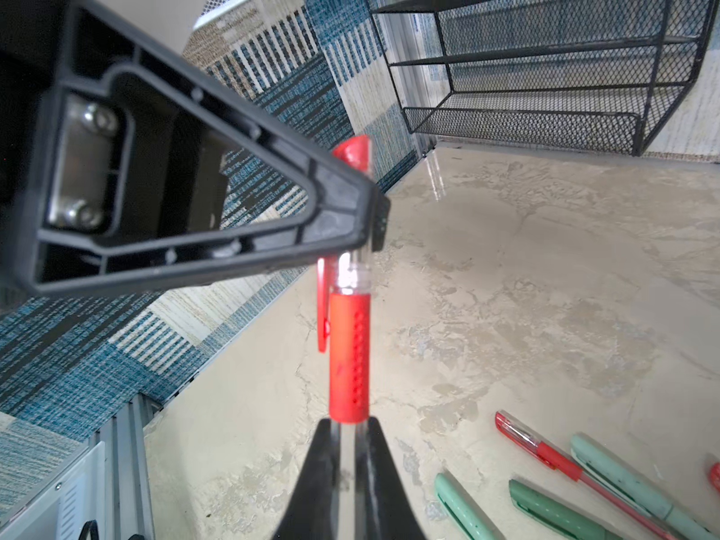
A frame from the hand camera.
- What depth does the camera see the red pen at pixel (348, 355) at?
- Around 0.080 meters.
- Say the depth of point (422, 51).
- Around 0.559 meters.
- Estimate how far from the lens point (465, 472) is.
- Around 0.268 meters.
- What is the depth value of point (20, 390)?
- Approximately 0.406 meters.
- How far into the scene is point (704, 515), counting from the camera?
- Depth: 0.208 meters.
